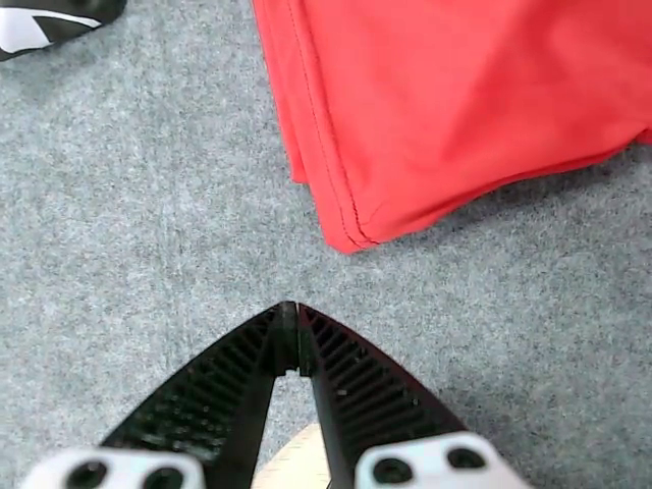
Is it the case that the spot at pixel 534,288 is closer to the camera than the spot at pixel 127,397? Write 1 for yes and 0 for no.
1
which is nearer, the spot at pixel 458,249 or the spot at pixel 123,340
The spot at pixel 458,249, by the look of it.
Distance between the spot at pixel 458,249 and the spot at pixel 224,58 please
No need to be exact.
About 15 cm, straight-line.
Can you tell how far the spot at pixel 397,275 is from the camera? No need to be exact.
It's 22 cm away.
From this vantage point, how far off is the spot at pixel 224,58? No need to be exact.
It's roughly 23 cm from the lens.
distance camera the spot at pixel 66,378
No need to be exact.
About 26 cm from the camera.
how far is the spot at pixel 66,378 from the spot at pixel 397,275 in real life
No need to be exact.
~19 cm
